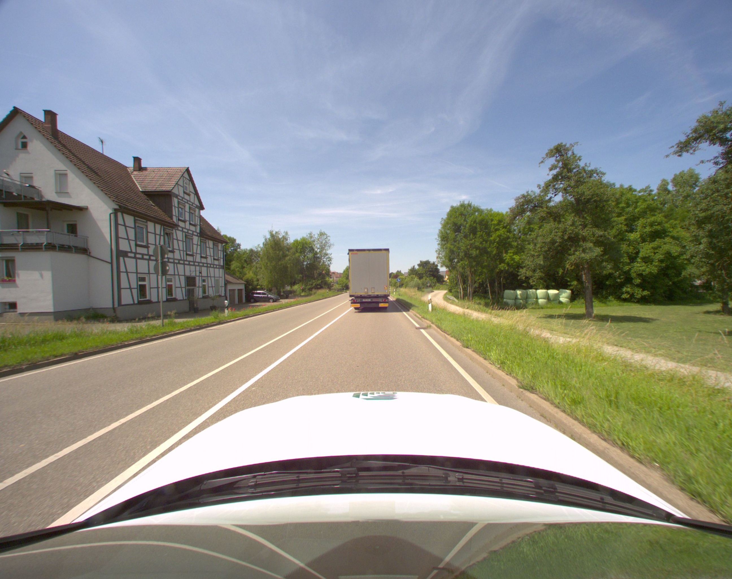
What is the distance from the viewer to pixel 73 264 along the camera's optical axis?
17940 millimetres

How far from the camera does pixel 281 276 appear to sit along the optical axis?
50.8 metres

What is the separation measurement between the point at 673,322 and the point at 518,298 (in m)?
15.4

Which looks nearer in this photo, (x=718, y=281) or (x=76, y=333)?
(x=76, y=333)

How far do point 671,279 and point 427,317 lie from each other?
1762 inches

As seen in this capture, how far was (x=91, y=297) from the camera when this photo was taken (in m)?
19.0

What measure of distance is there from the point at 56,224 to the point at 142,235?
4.53m

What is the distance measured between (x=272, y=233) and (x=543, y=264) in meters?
43.6

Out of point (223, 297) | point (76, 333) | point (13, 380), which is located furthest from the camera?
point (223, 297)

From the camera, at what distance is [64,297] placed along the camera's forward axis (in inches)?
681

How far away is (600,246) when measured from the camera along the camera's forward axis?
23.7 meters

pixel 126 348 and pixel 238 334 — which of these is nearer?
pixel 126 348

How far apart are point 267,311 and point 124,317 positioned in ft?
35.1

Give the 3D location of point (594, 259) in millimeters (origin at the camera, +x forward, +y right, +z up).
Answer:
(24745, 20153, 2528)

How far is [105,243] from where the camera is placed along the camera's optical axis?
18987mm

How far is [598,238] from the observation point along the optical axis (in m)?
21.7

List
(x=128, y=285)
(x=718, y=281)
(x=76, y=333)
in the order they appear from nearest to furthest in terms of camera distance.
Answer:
1. (x=76, y=333)
2. (x=718, y=281)
3. (x=128, y=285)

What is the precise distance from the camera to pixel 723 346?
1153cm

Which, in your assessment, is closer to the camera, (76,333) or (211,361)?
(211,361)

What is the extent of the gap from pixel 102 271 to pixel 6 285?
4.25 metres

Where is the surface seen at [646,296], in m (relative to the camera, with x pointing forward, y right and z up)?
(38.27, 38.54, -1.16)

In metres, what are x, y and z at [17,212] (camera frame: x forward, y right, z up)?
(17.34, -22.36, 4.70)

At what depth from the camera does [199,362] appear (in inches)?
235
